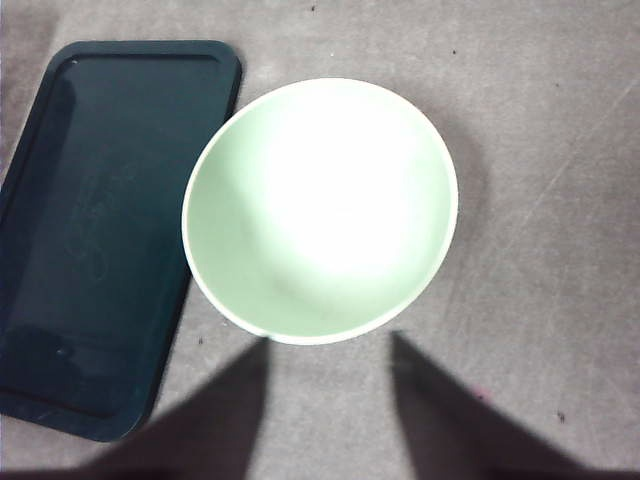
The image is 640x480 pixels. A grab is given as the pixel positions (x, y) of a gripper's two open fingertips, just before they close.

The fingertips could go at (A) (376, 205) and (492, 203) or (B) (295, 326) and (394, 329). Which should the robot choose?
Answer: A

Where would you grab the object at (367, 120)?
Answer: [[365, 197], [499, 190]]

